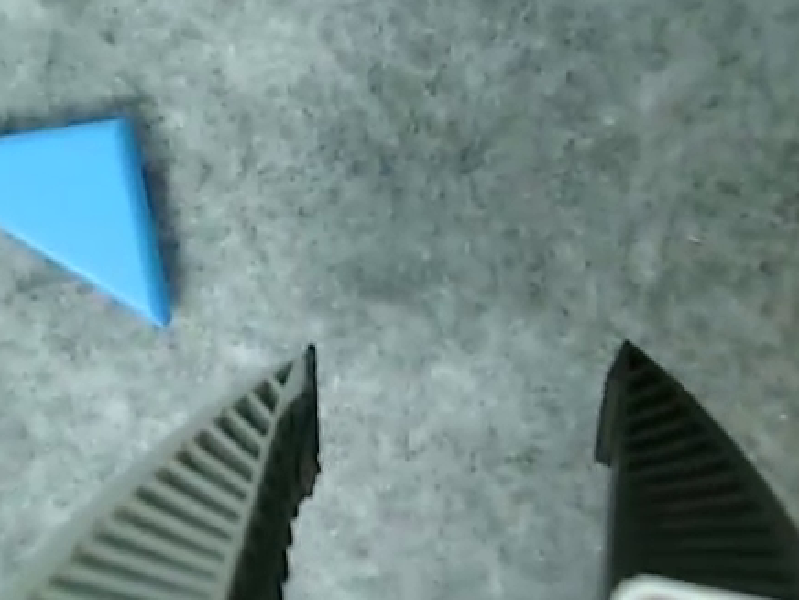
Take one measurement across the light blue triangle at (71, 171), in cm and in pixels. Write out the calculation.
Actual size ≈ 2.3 cm
Endpoints: (28, 244), (103, 120)
Apparent size = √((103 - 28)² + (244 - 120)²) = 145 px
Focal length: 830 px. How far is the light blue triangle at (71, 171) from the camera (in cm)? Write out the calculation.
Depth = focal length × actual size / apparent size = 830 × 2.3 / 145 = 13.2 cm
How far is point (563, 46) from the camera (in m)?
0.128
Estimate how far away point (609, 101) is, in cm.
13.0
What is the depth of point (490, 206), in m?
0.134
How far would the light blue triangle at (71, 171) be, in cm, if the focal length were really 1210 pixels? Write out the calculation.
Depth = focal length × actual size / apparent size = 1210 × 2.3 / 145 = 19.2 cm
